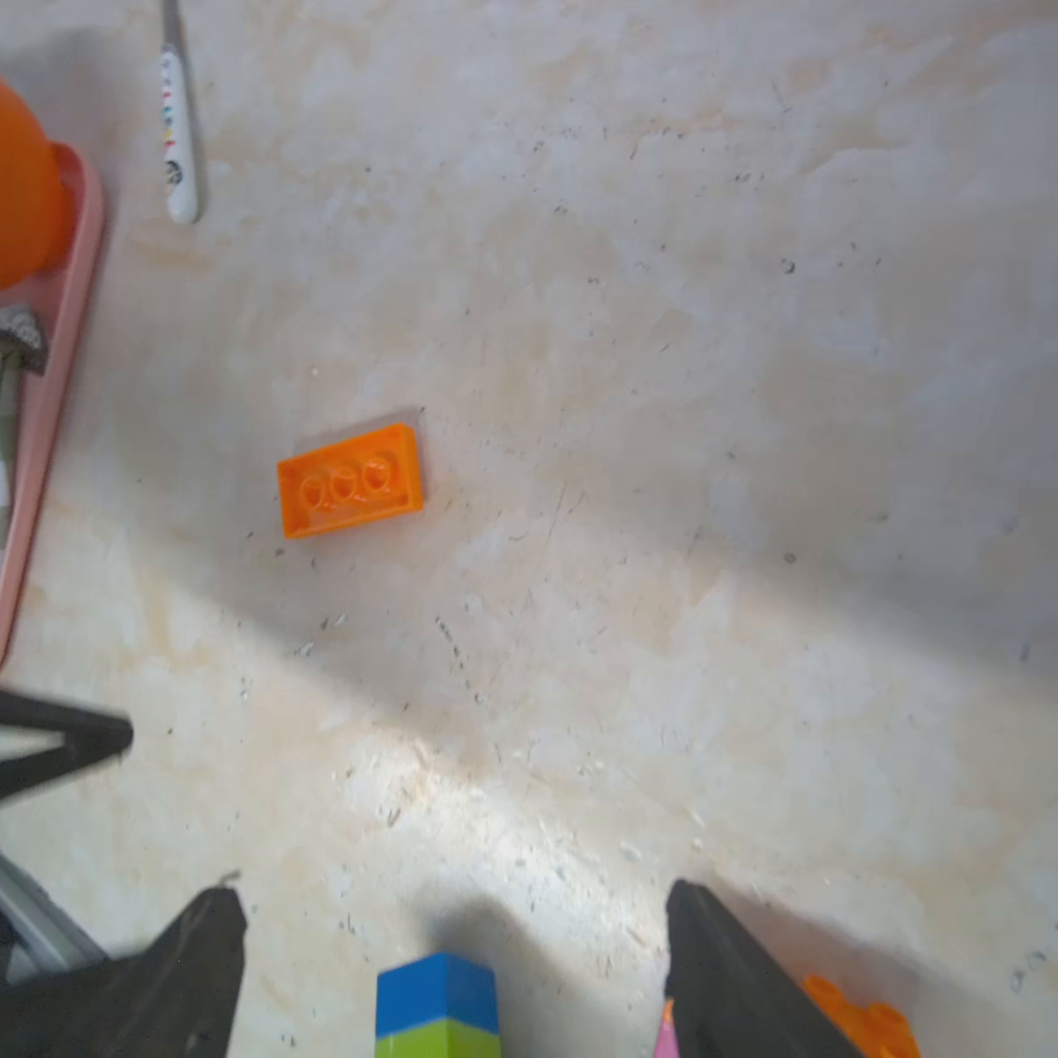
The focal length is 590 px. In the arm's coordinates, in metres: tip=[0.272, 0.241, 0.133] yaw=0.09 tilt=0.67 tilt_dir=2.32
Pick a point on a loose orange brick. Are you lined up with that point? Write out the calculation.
Loose orange brick: pixel (348, 490)
Going straight down, the gripper lands at: (615, 740)
Gap right in the picture ≈ -0.106 m
Gap up in the picture ≈ 0.086 m
Picture right, in the arm's axes = (cos(yaw), sin(yaw)) = (cos(0.09), sin(0.09)) = (0.996, 0.090)
Picture up, in the arm's axes = (-sin(yaw), cos(yaw)) = (-0.090, 0.996)
Move = gap right × picture right + gap up × picture up = -0.106 × (0.996, 0.090) + 0.086 × (-0.090, 0.996) = (-0.113, 0.076) m
Goal = tip + move = (0.272, 0.241) + (-0.113, 0.076) = (0.159, 0.317) m
Distance to move = √((-0.113)² + 0.076²) = 0.136 m
Lined up (within 0.02 m)? 0.136 ≥ 0.02, so no
